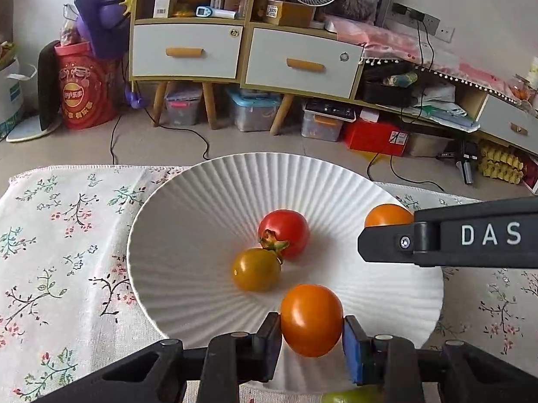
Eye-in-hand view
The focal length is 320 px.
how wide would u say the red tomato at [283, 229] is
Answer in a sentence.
The breadth of the red tomato at [283, 229] is about 35 mm.
